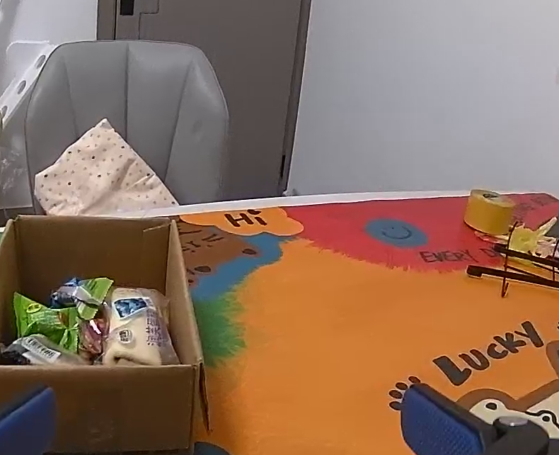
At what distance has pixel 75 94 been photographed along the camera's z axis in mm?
1131

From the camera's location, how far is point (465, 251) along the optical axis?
0.746m

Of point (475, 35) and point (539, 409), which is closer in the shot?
point (539, 409)

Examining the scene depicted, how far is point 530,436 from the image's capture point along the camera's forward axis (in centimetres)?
8.6

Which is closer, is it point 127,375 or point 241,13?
point 127,375

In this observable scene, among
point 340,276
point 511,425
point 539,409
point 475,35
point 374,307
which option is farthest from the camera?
point 475,35

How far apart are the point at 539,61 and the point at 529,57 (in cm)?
3.3

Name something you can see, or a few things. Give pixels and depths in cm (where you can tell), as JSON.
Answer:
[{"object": "yellow tape roll", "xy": [487, 211], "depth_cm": 80.1}, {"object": "black wire rack", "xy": [555, 275]}, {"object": "open cardboard box", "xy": [81, 399], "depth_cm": 30.1}, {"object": "grey chair", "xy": [123, 122], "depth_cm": 120.8}]

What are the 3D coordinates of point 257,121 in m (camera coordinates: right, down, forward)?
(-0.095, -0.470, 2.317)

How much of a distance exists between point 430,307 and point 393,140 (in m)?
1.210

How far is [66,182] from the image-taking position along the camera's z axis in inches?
42.81

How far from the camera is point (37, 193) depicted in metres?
1.059

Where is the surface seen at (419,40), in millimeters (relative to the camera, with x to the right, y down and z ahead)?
(442, -580, 1533)

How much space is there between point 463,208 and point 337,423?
1.937 feet

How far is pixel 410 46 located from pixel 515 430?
165.8 cm

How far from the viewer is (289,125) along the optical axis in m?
2.388

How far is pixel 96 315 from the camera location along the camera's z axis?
1.384 ft

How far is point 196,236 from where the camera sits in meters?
0.678
